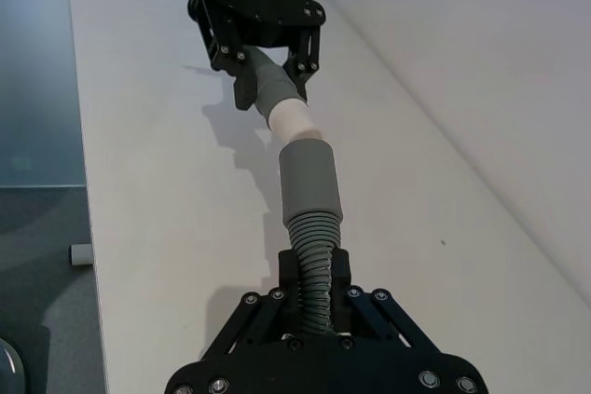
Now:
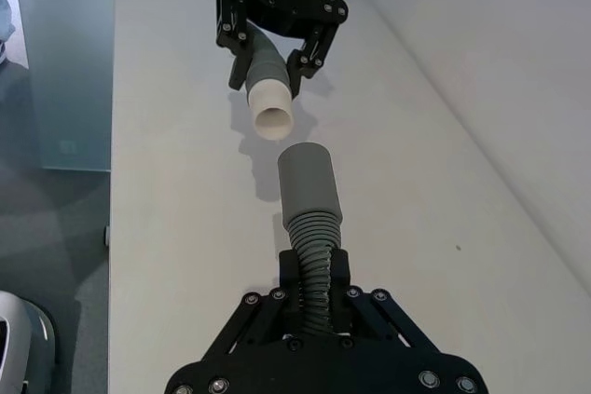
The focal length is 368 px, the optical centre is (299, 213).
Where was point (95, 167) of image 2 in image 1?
[54, 183]
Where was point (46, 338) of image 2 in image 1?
[13, 371]
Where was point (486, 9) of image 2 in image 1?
[445, 7]
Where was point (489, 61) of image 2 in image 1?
[452, 57]
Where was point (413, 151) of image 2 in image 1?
[388, 148]
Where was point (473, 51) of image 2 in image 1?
[435, 48]
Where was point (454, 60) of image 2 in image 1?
[417, 57]
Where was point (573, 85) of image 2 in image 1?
[532, 77]
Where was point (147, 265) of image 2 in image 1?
[139, 287]
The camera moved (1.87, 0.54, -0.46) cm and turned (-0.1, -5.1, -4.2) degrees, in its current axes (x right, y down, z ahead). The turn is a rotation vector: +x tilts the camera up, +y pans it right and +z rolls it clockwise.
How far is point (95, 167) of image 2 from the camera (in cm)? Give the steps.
Match in image 1: (54, 183)
Lens distortion: small
Without the rotation = (54, 183) rotated by (0.1, 5.1, 4.2) degrees = (101, 168)
Disparity in x = 101 - 95 = 6 px, too small to triangulate
Depth ≈ 116.5 cm
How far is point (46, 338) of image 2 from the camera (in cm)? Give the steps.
Match in image 1: (13, 371)
Lens distortion: small
Without the rotation = (13, 371) rotated by (0.1, 5.1, 4.2) degrees = (53, 342)
Disparity in x = 53 - 46 = 7 px, too small to triangulate
Depth ≈ 76.6 cm
